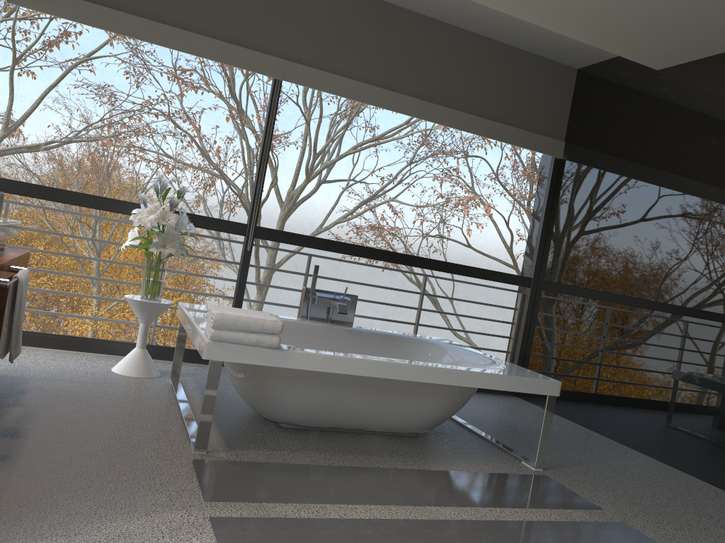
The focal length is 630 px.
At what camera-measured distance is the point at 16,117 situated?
6.00m

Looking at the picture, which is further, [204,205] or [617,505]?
[204,205]

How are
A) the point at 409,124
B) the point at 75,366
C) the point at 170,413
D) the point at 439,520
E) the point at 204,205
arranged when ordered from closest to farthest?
1. the point at 439,520
2. the point at 170,413
3. the point at 75,366
4. the point at 409,124
5. the point at 204,205

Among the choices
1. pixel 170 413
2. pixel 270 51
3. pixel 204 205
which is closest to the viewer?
pixel 170 413

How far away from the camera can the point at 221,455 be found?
2803mm

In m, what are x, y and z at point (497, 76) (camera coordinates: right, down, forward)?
(1.15, -1.61, 5.33)

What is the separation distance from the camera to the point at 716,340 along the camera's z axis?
12.9ft

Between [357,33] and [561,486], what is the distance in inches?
138

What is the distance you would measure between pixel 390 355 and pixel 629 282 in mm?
1898

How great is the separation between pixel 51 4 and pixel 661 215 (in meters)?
4.39

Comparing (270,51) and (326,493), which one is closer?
(326,493)

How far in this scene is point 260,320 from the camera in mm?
2810

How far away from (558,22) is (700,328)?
2232mm

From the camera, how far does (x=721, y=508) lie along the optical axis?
3377mm

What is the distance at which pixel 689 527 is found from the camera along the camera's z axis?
2973 millimetres

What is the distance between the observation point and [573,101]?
5.61 m

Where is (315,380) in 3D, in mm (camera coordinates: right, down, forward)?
(-239, 583, 3182)

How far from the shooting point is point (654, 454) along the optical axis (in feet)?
13.9

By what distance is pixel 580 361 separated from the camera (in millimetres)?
4999

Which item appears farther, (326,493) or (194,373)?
(194,373)

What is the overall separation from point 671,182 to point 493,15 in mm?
1823

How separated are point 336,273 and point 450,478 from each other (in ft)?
11.9

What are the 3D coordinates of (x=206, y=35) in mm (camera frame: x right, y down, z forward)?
(-1107, -1629, 4451)
